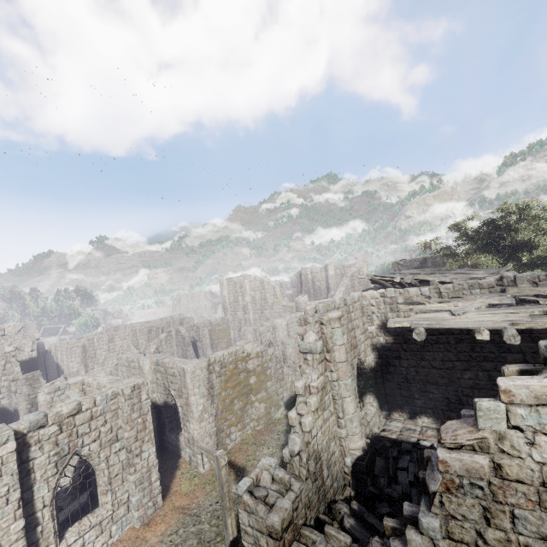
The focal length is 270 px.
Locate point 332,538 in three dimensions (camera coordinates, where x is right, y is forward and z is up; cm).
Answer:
(147, 675, -652)

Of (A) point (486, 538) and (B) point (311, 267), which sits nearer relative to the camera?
(A) point (486, 538)

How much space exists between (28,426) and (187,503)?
8141mm

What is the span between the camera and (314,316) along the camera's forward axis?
34.9 ft

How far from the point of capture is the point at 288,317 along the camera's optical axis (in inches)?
1268

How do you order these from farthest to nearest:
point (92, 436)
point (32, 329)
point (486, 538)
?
point (32, 329) → point (92, 436) → point (486, 538)

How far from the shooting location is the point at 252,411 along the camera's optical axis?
19.4m

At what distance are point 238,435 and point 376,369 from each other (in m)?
10.2

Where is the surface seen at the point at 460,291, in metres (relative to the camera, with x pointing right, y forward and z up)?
(8.84, 12.95, -0.87)

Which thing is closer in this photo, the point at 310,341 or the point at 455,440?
the point at 455,440

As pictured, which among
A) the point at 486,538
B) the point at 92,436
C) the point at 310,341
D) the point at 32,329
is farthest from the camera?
the point at 32,329

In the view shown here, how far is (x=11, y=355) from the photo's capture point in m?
24.6

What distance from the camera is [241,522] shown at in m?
7.40

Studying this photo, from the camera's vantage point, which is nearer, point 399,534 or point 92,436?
point 399,534

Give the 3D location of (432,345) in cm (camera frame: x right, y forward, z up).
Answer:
(793, 1368, -361)

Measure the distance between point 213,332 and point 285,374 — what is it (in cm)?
2076

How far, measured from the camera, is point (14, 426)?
32.9 feet

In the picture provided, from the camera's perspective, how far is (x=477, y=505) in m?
4.63

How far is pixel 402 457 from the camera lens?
34.7 ft

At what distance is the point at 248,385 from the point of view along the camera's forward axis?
1928 cm

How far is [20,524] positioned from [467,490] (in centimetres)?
1386

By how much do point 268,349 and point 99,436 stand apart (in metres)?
12.0

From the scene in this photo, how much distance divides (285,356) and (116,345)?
23.0 metres
